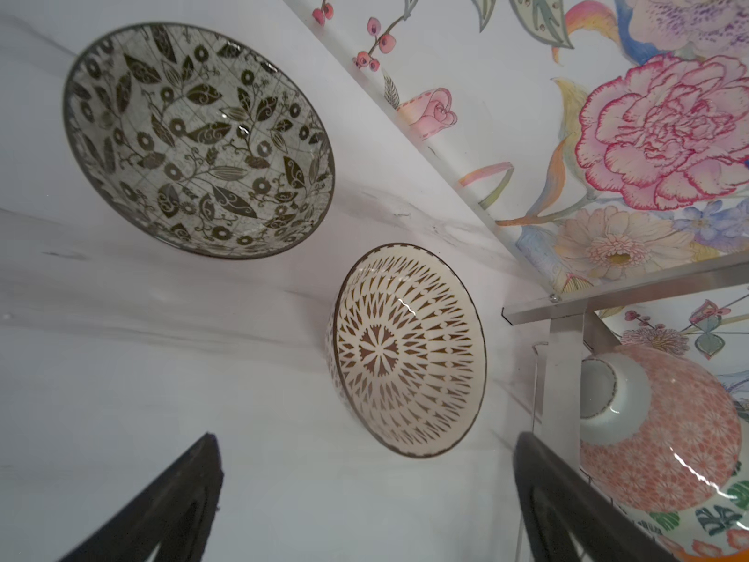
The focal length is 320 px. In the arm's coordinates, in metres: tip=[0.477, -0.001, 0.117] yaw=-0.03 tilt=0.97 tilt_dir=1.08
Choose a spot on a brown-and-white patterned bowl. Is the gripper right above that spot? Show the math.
Brown-and-white patterned bowl: at (406, 340)
Where the gripper would land: (260, 431)
Offset right in the picture ≈ 0.094 m
Offset up in the picture ≈ 0.054 m
Picture right, in the arm's axes = (cos(yaw), sin(yaw)) = (cos(-0.03), sin(-0.03)) = (1.000, -0.030)
Picture up, in the arm's axes = (-sin(yaw), cos(yaw)) = (0.030, 1.000)
Move = offset right × picture right + offset up × picture up = 0.094 × (1.000, -0.030) + 0.054 × (0.030, 1.000) = (0.096, 0.051) m
New position = tip + move = (0.477, -0.001) + (0.096, 0.051) = (0.573, 0.050) m
Length of the move = √(0.096² + 0.051²) = 0.109 m
Lined up (within 0.02 m)? 0.109 ≥ 0.02, so no
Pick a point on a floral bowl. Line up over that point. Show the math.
Floral bowl: at (196, 135)
Where the gripper would land: (260, 431)
Offset right in the picture ≈ -0.061 m
Offset up in the picture ≈ 0.154 m
Picture right, in the arm's axes = (cos(yaw), sin(yaw)) = (cos(-0.03), sin(-0.03)) = (1.000, -0.030)
Picture up, in the arm's axes = (-sin(yaw), cos(yaw)) = (0.030, 1.000)
Move = offset right × picture right + offset up × picture up = -0.061 × (1.000, -0.030) + 0.154 × (0.030, 1.000) = (-0.056, 0.156) m
New position = tip + move = (0.477, -0.001) + (-0.056, 0.156) = (0.421, 0.155) m
Length of the move = √((-0.056)² + 0.156²) = 0.166 m
Lined up before moving (within 0.02 m)? 0.166 ≥ 0.02, so no
